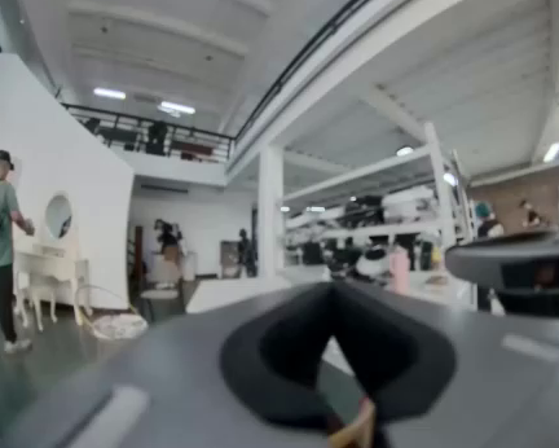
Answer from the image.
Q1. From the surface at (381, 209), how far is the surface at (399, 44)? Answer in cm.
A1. 118.7

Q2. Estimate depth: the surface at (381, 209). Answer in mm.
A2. 1235

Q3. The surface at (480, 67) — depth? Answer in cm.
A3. 79.7

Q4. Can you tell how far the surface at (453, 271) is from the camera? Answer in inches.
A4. 4.1

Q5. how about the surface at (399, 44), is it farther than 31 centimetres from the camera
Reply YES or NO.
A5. YES.

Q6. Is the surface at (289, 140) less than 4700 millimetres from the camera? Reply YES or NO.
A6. YES.

